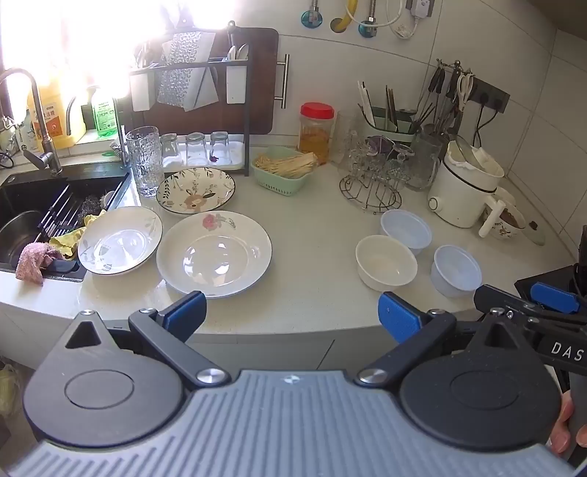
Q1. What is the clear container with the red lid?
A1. It is a jar.

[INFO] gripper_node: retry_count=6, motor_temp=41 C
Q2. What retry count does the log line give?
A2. The log line gives a retry count of 6.

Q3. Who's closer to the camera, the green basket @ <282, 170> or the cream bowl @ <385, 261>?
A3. cream bowl

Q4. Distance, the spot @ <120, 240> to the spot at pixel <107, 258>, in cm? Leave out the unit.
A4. 5.3

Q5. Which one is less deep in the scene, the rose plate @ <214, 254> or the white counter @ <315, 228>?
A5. rose plate

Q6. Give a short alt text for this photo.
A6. Plates and bowls on a kitchen counter

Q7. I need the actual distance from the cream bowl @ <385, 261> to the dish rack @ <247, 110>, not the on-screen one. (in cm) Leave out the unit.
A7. 43.8

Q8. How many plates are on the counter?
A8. Three plates

